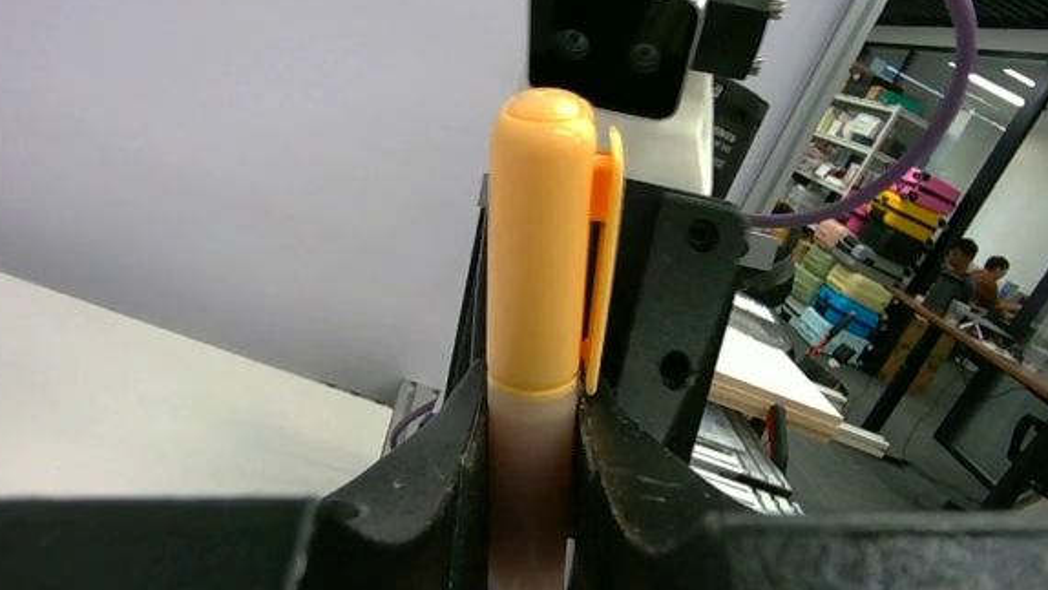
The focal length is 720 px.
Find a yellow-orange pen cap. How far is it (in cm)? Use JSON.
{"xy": [546, 128], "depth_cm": 8.7}
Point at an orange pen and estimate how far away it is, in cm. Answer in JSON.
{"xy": [554, 187], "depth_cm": 8.9}
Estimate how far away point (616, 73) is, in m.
0.18
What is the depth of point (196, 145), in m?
0.76
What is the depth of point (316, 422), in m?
0.73
